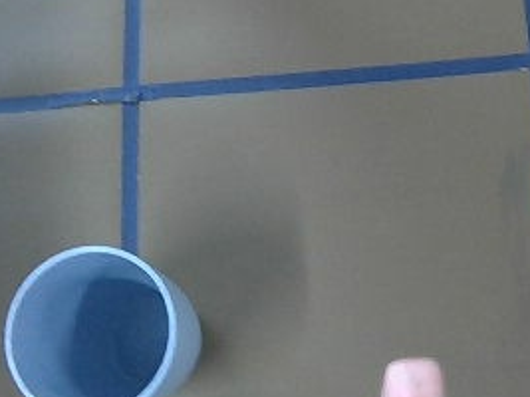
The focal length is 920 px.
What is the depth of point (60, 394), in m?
0.437
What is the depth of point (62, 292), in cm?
45.7
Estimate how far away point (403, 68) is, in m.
0.541
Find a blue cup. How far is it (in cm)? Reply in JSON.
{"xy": [100, 328], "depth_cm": 50.8}
